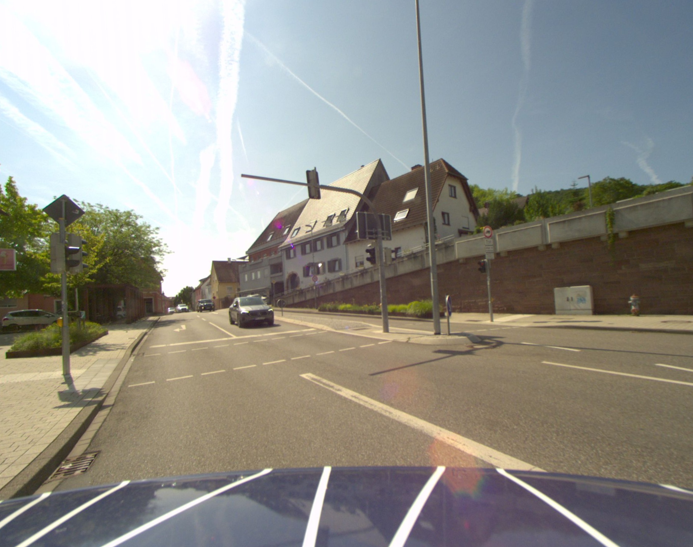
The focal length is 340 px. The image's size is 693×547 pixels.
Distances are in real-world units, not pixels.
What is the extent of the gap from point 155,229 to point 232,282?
38.6 metres

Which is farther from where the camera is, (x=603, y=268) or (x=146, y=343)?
(x=603, y=268)

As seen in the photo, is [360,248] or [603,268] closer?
[603,268]

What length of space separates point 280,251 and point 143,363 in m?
41.8

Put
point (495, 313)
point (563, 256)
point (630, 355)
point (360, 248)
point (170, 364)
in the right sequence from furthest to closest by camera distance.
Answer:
point (360, 248)
point (495, 313)
point (563, 256)
point (170, 364)
point (630, 355)

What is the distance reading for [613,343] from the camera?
9.27 m

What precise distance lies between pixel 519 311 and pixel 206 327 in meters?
17.4

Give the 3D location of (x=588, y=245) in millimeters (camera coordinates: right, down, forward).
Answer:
(10996, -1230, 16169)

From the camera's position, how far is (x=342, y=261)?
122 feet

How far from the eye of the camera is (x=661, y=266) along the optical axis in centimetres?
1424

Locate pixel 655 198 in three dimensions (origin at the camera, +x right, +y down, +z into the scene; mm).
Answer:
(12110, -2877, 14226)

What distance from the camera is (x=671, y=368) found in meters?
6.05

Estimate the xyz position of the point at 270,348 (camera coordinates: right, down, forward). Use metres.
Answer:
(-2.49, 2.45, 10.66)

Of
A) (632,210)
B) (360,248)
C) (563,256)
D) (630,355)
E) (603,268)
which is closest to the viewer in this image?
(630,355)

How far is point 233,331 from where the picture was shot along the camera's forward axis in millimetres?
16362

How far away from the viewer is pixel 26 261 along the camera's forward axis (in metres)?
15.2

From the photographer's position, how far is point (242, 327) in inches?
668

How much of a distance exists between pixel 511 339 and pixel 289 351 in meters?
6.82

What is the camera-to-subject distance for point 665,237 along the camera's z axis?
46.7ft

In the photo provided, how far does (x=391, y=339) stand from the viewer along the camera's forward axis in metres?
11.1

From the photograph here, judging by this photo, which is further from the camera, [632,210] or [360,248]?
[360,248]

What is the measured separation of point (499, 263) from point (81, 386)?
19.1 m

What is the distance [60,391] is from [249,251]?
52.2m
